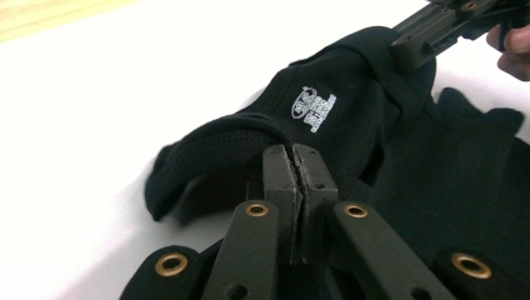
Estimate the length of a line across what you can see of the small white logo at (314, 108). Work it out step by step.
Actual size ≈ 2.2 cm
Edge pixels: (298, 97), (326, 116)
Apparent size = √((326 - 298)² + (116 - 97)²) = 34 px
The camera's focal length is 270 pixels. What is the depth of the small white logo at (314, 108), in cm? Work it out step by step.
Depth = focal length · actual size / apparent size = 270 · 2.2 / 34 = 17.5 cm
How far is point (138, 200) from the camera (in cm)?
16.8
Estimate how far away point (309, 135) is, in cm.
16.9
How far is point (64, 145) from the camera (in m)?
0.178
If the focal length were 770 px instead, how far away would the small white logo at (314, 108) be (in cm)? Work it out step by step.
Depth = focal length · actual size / apparent size = 770 · 2.2 / 34 = 49.8 cm
